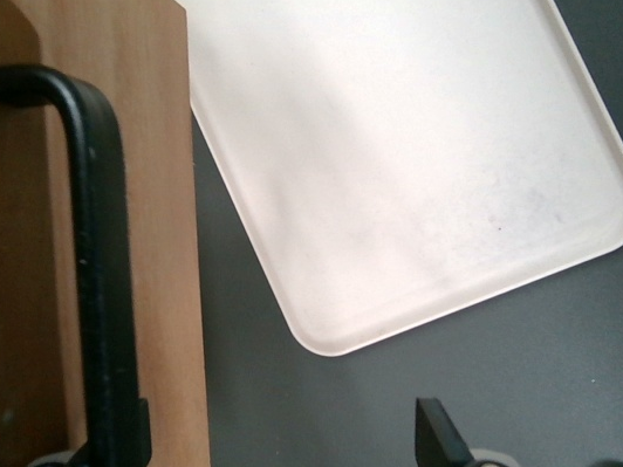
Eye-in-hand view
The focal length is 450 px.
Operator: How far back from the lens is the spot at (493,233)? Roughly is fine. Answer in a sentence.
Robot: The distance between the lens and the spot at (493,233) is 34 cm.
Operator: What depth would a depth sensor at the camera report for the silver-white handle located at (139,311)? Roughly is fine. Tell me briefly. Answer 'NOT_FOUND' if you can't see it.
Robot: NOT_FOUND
Operator: Between the handle located at (103,265) and the spot at (302,354), how far is it? Roughly is fine. Answer in a sentence. Answer 'NOT_FOUND' if you can't see it.
Robot: The Euclidean distance from the spot at (302,354) to the handle located at (103,265) measures 30 cm.
Operator: Depth estimate for the spot at (589,29), please. Roughly is fine. Answer in a sentence.
Robot: The camera sees the spot at (589,29) at a depth of 32 cm.
